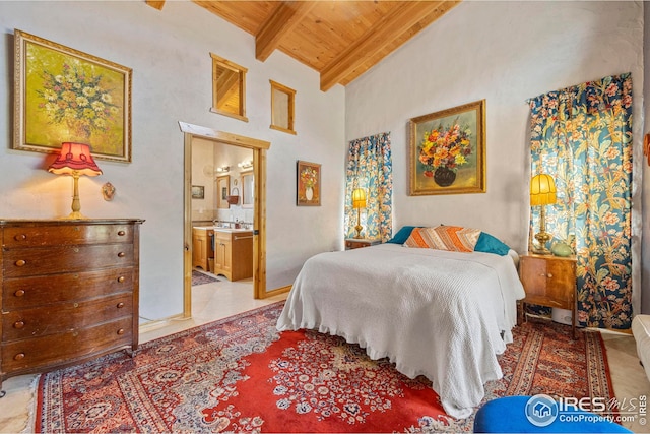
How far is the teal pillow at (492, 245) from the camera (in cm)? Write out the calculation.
Edges: (477, 240), (508, 252)
Physical size ≈ 36.4 cm
Size in the image = √((508 - 477)² + (252 - 240)²) = 33 px
Focal length ≈ 270 px
Distance = focal length × physical size / size in the image = 270 × 36.4 / 33 = 297.8 cm
